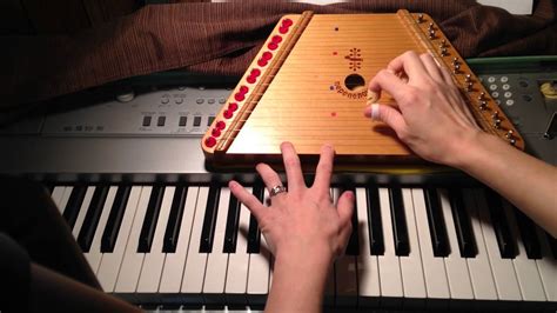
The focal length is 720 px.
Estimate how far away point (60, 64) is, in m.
0.95
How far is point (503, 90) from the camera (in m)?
0.94
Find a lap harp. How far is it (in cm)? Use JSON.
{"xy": [335, 90], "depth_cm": 91.5}
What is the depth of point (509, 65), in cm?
94.7
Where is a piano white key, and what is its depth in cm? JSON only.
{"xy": [366, 257], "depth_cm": 85.4}
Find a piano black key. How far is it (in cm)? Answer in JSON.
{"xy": [501, 225], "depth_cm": 86.8}
